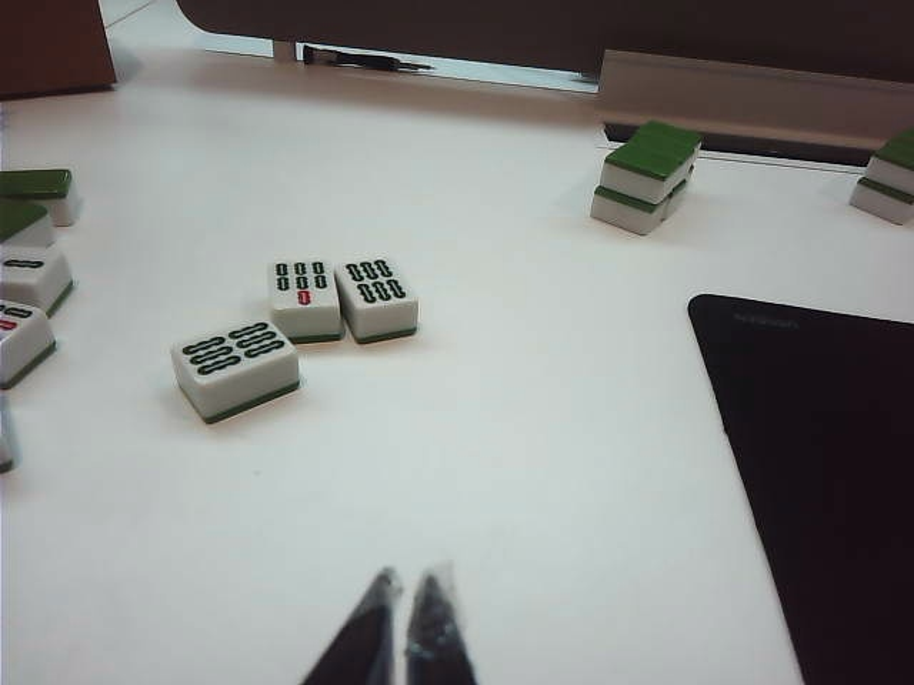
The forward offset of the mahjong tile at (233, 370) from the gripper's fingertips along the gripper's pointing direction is 6.7 in.
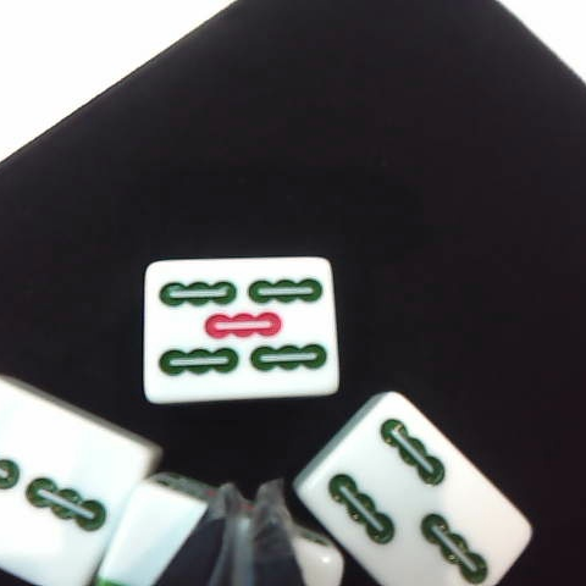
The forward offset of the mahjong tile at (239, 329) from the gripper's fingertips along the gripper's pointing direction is 1.7 in.
